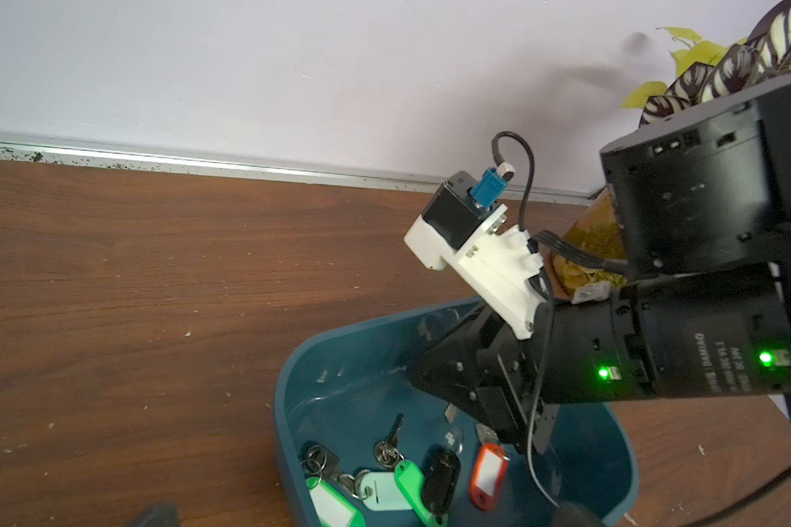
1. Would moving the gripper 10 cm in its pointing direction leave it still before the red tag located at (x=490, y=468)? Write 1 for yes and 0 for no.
1
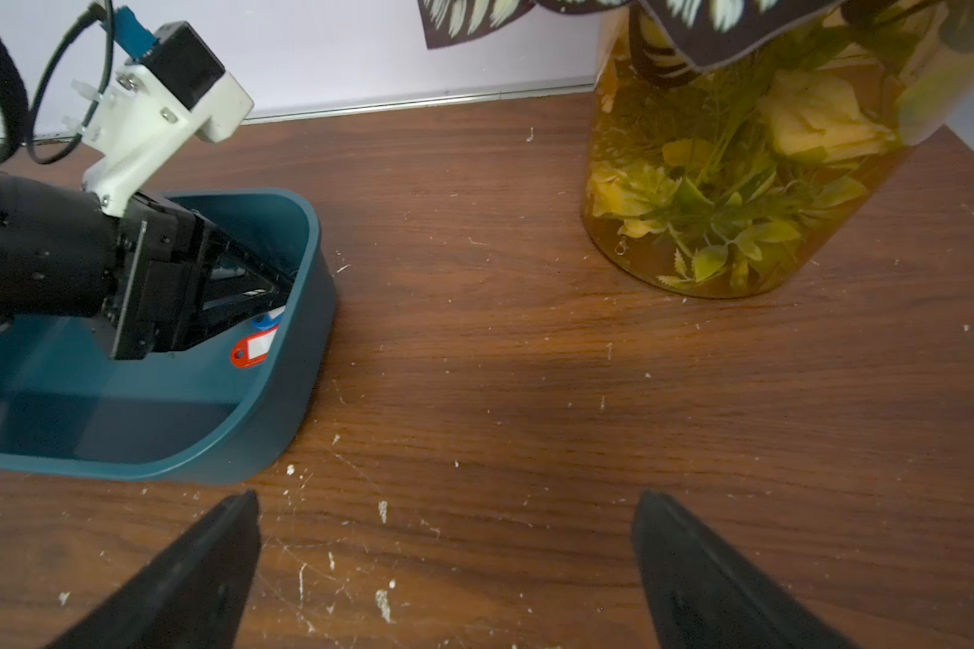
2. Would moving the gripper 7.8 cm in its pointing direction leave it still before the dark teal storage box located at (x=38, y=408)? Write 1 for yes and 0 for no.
1
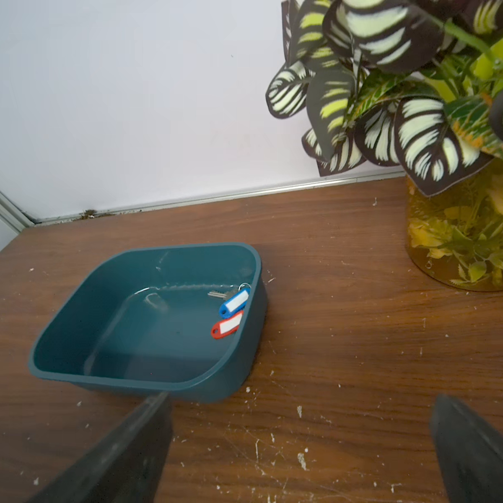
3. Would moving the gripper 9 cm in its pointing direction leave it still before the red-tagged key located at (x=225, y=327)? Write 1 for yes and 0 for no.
1
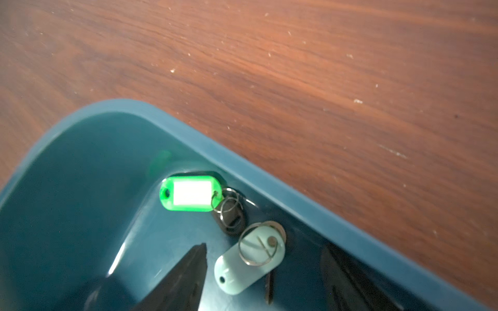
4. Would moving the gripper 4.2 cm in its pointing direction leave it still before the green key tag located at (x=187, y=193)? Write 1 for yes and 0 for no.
0
